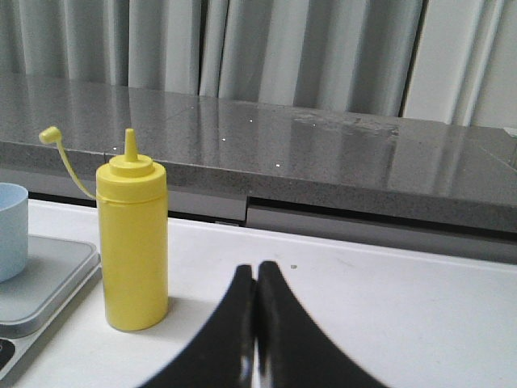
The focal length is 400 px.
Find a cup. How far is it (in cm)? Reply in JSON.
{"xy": [13, 194], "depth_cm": 41.6}
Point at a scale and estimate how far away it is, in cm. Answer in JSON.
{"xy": [60, 267], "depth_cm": 43.1}
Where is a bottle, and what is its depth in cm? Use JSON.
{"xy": [132, 198], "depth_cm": 33.6}
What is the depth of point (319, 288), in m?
0.492
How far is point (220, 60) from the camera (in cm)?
114.7
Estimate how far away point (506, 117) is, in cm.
108.5
